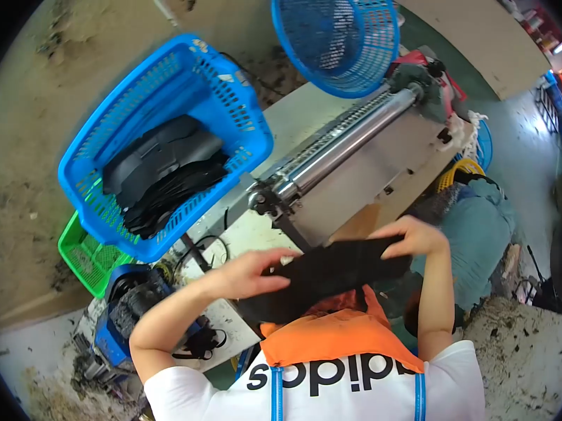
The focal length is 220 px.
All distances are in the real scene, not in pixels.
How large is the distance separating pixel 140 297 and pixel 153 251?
0.453 feet

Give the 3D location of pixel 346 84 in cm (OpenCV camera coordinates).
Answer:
(21.7, -43.3, 61.7)

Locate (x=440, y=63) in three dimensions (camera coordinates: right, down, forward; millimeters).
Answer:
(361, -348, 305)

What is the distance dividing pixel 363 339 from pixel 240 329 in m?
0.507

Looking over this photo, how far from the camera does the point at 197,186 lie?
1.869 ft

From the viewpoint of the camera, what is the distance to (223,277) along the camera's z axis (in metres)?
0.269

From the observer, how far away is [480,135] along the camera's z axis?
1043 millimetres

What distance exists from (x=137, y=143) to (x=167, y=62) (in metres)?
0.253

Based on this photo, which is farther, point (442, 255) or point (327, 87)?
point (327, 87)

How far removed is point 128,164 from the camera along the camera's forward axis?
50.3 centimetres

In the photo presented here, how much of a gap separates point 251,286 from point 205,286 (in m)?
0.063

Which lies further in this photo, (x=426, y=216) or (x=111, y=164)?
(x=426, y=216)

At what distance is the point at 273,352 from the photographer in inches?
8.93

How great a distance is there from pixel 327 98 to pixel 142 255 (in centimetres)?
77.1

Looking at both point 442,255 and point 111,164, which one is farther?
point 111,164

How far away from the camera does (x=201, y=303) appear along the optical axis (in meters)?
0.268

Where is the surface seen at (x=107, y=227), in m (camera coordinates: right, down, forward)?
(-0.474, 0.042, 0.446)

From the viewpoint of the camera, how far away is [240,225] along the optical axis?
64.0 centimetres

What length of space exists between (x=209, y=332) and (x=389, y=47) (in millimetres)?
1199

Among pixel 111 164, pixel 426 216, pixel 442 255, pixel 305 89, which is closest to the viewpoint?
pixel 442 255

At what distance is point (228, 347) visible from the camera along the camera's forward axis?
0.597 metres

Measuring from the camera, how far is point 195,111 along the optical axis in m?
0.560

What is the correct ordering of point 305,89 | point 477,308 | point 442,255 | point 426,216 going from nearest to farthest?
1. point 442,255
2. point 305,89
3. point 426,216
4. point 477,308
